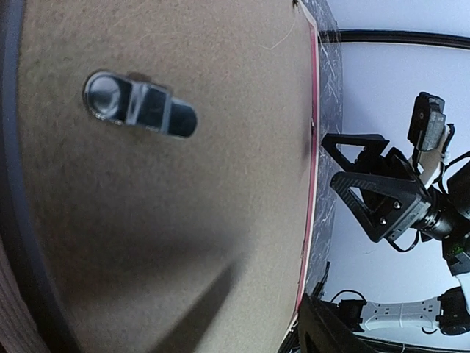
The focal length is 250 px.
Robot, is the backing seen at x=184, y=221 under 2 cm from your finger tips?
no
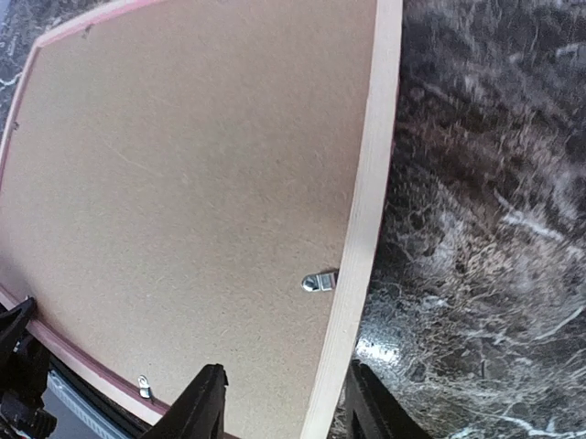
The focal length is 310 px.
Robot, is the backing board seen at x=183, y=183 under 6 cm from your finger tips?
no
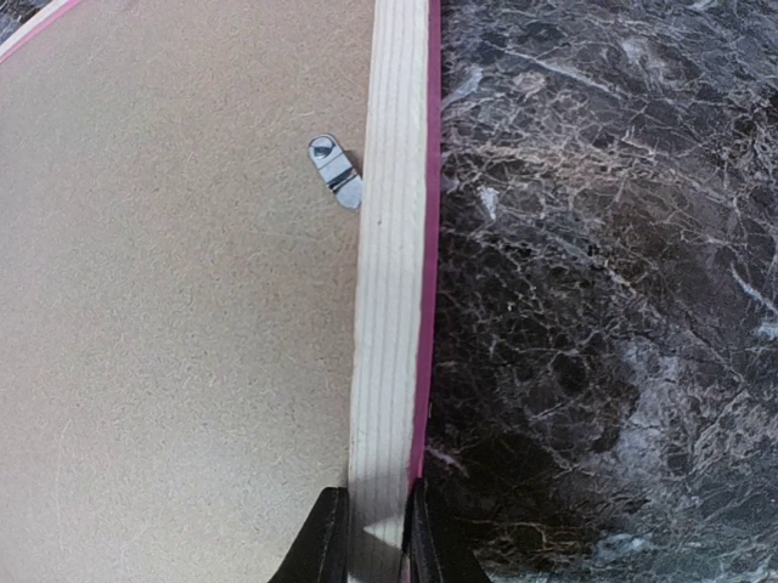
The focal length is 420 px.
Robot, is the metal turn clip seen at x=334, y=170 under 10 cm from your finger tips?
yes
